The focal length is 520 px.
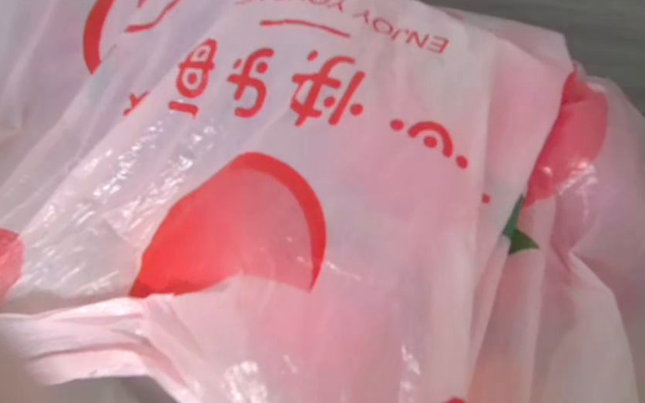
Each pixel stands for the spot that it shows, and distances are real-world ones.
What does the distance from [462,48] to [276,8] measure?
2.32 inches

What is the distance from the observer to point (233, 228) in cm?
14.0

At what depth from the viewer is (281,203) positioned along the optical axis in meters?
0.137

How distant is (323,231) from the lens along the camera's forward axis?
0.132m

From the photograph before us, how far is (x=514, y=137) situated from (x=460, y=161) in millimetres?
18

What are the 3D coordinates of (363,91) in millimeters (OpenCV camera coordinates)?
(12, -28, 142)

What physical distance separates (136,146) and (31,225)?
4.7cm

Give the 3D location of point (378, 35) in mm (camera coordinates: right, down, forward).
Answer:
(17, -45, 151)

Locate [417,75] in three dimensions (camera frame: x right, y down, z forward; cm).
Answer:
(2.7, -3.3, 14.3)

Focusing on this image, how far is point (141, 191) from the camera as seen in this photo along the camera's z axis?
0.519 ft

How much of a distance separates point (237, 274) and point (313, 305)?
0.022 metres

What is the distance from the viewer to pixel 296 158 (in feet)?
0.459

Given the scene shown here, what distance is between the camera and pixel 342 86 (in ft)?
0.474

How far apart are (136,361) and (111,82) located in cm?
9.2

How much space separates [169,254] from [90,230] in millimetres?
33

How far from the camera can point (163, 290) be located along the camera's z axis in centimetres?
14.5

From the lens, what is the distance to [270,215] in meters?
0.137

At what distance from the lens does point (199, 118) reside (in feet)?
0.515
